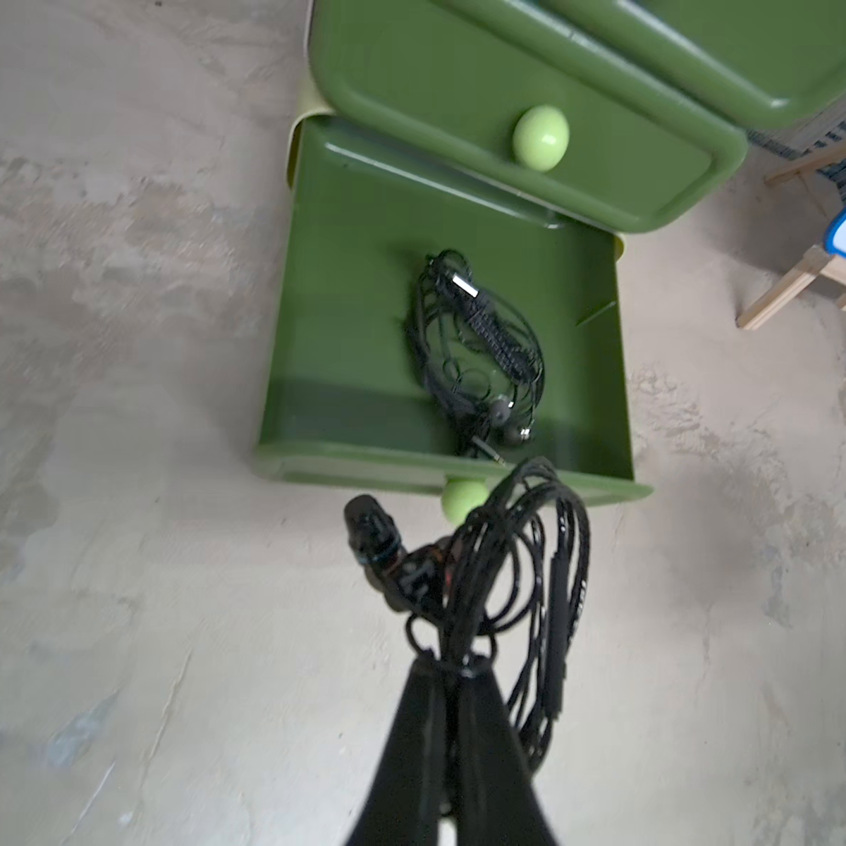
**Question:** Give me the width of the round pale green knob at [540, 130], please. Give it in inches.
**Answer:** I'd say 0.9 in.

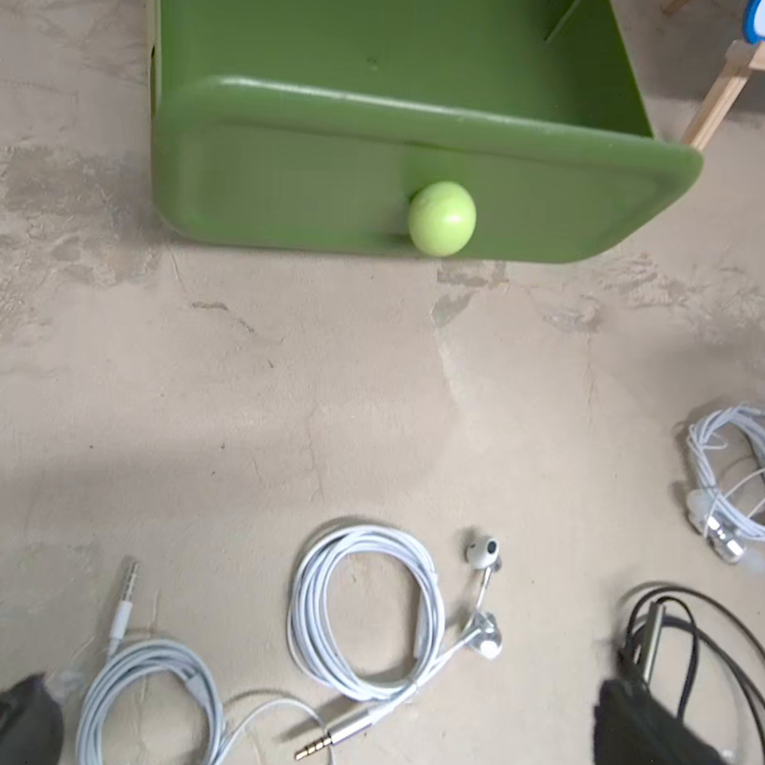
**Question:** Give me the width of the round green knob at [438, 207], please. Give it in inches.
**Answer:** I'd say 0.9 in.

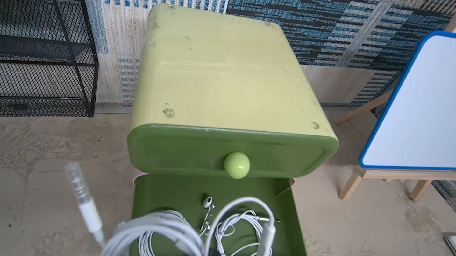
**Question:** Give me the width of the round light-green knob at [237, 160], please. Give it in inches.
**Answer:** I'd say 0.9 in.

